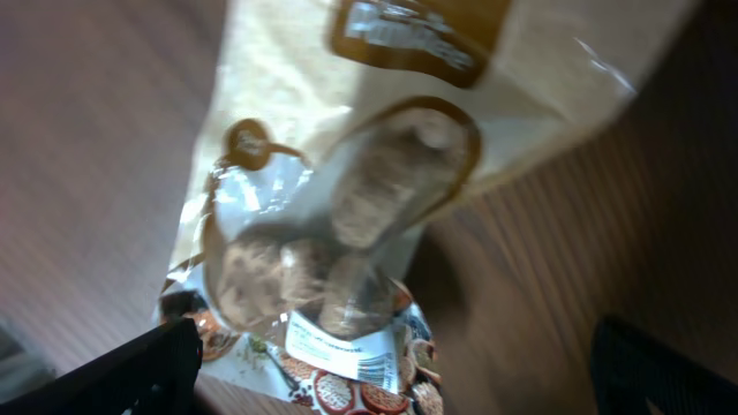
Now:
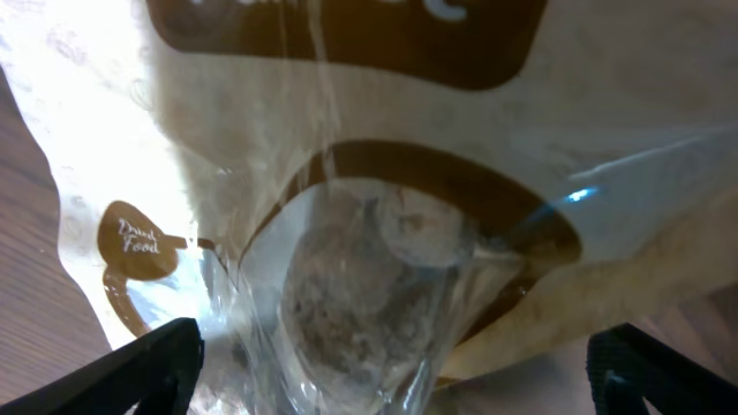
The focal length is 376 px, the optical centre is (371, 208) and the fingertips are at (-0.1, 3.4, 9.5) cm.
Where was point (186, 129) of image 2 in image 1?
[318, 88]
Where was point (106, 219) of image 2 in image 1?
[235, 128]
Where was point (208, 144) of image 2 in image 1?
[326, 97]
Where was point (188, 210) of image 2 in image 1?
[293, 131]
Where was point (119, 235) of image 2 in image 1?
[236, 140]
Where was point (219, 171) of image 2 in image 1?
[326, 111]
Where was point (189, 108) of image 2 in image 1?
[325, 79]
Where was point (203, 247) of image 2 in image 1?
[292, 154]
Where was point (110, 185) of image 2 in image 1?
[251, 108]
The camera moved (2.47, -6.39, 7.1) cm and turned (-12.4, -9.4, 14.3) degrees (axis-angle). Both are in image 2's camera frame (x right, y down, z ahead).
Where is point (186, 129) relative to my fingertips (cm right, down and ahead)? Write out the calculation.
Match in image 1: (318, 88)
Lens distortion: small
Without the rotation = (318, 88) rotated by (12.4, 9.4, -14.3) degrees = (337, 5)
Disparity in x = 337 - 186 = 151 px
Pixels from centre = 337 - 371 = -34 px
Depth = (focal length * move right - pixels from centre * move ahead) / disparity = (376 * 2.47 - (-34) * 7.1) / 151 = (928.72 - (-241.4)) / 151 = 1170.12 / 151 = 7.7 cm
Right of the camera = (x - centre x) * depth / focal length = (186 - 371) * 7.7 / 376 = -3.8 cm
Down from the camera = (y - centre y) * depth / focal length = (129 - 208) * 7.7 / 376 = -1.6 cm
From the fingertips = (right, down, depth) - fingertips = (-3.8, -1.6, 7.7) - (-0.1, 3.4, 9.5) = (-3.7, -5.0, -1.8) cm
Is that point where the fingertips would close? no
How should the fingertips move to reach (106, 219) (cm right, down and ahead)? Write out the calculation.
Match in image 1: (235, 128)
Lens distortion: small
Without the rotation = (235, 128) rotated by (12.4, 9.4, -14.3) degrees = (269, 75)
Disparity in x = 269 - 106 = 163 px
Pixels from centre = 269 - 371 = -102 px
Depth = (focal length * move right - pixels from centre * move ahead) / disparity = (376 * 2.47 - (-102) * 7.1) / 163 = (928.72 - (-724.2)) / 163 = 1652.92 / 163 = 10.1 cm
Right of the camera = (x - centre x) * depth / focal length = (106 - 371) * 10.1 / 376 = -7.1 cm
Down from the camera = (y - centre y) * depth / focal length = (219 - 208) * 10.1 / 376 = 0.3 cm
From the fingertips = (right, down, depth) - fingertips = (-7.1, 0.3, 10.1) - (-0.1, 3.4, 9.5) = (-7.0, -3.1, 0.6) cm
Is that point where the fingertips would close? no
